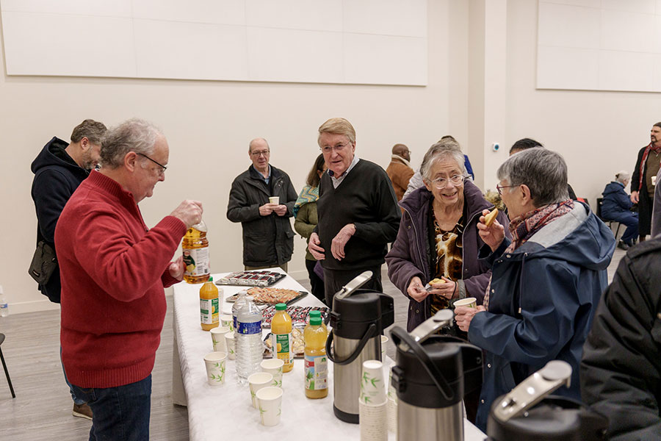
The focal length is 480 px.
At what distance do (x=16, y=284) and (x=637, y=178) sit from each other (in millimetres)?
7537

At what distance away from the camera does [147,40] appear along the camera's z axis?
5180mm

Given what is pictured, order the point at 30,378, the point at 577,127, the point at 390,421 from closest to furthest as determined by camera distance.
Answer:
the point at 390,421 → the point at 30,378 → the point at 577,127

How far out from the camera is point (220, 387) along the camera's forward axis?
1.60 meters

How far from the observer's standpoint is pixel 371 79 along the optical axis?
6145 mm

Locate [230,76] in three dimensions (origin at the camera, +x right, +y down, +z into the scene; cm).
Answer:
(-115, -166, 552)

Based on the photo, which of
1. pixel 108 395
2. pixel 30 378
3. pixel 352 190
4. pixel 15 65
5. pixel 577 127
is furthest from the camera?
pixel 577 127

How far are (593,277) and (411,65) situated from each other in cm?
541

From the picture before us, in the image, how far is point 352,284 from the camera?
1.31 m

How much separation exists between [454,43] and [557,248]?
19.5 ft

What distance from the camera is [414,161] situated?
654 centimetres

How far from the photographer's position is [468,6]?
263 inches

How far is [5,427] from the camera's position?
8.98 feet

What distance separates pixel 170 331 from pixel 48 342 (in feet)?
3.32

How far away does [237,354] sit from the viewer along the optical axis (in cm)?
162

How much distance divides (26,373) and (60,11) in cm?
355

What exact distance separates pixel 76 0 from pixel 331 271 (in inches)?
167

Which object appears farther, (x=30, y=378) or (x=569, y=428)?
(x=30, y=378)

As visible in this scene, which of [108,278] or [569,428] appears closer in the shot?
[569,428]

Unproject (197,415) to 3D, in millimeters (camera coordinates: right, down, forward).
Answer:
(-397, 585, 1428)

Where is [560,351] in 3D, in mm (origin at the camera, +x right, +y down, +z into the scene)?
(708, 405, 1470)

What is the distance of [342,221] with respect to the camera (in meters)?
2.62

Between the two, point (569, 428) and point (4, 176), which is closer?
point (569, 428)
